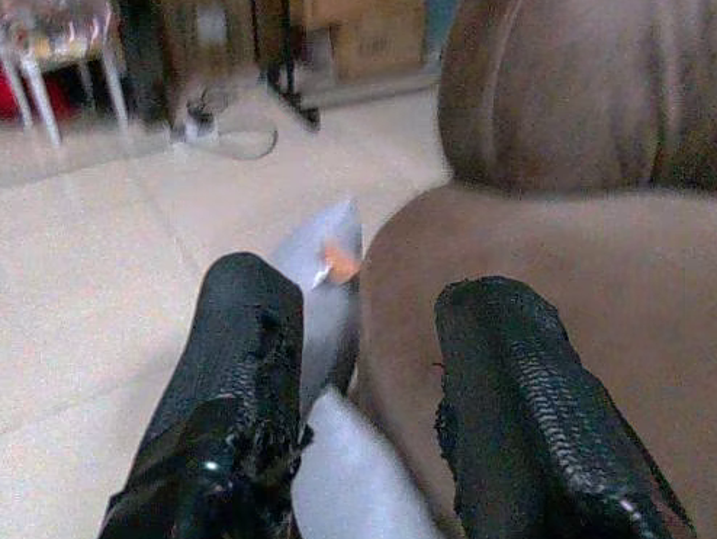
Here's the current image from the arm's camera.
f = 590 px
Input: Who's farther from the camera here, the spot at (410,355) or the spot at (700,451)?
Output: the spot at (410,355)
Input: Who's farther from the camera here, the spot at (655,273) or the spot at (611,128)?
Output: the spot at (611,128)
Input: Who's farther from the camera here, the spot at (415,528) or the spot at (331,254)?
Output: the spot at (331,254)
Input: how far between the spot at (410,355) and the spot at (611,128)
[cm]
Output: approximately 34.7 centimeters
